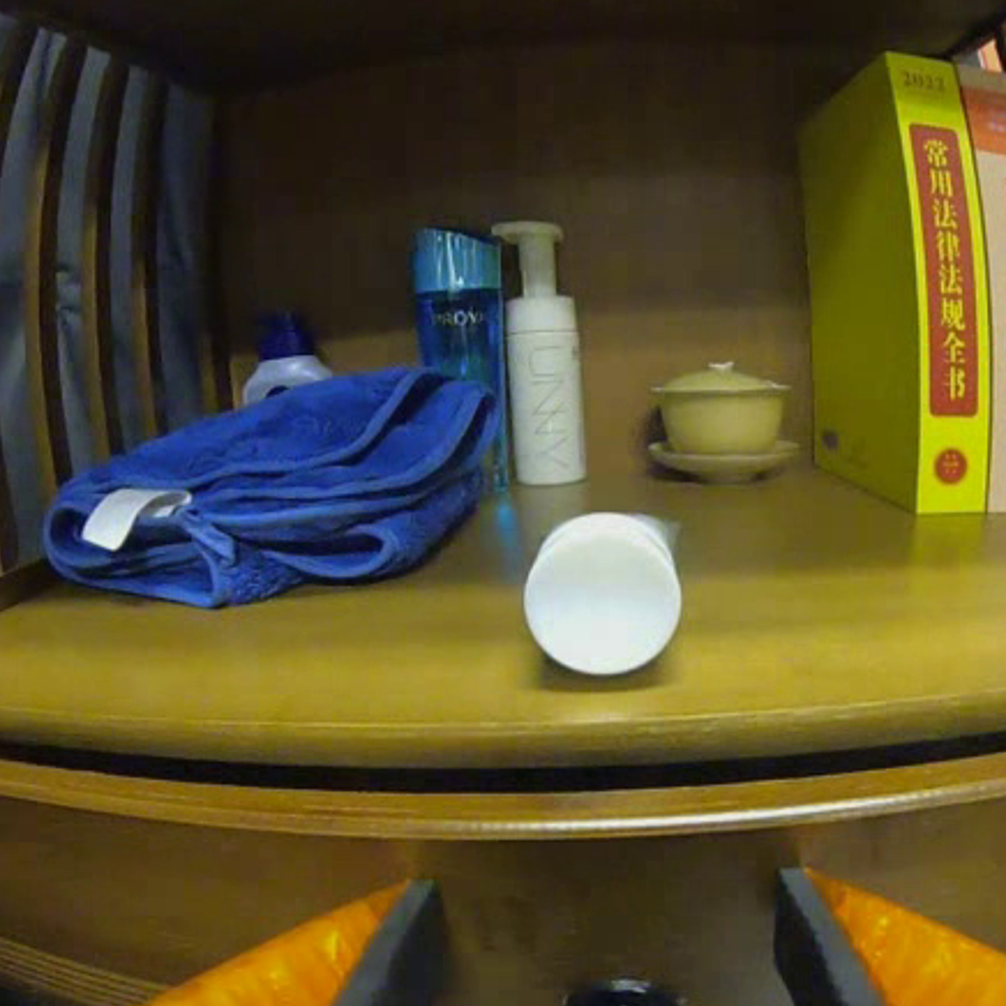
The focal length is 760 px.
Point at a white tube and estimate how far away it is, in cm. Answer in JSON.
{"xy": [605, 591], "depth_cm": 18.1}
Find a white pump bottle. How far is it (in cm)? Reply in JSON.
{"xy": [541, 356], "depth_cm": 44.4}
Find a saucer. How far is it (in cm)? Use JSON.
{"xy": [725, 469], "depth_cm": 43.1}
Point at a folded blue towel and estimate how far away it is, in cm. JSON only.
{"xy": [266, 488], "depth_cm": 26.4}
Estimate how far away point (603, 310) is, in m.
0.485
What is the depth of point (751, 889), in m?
0.136
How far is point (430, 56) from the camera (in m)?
0.419
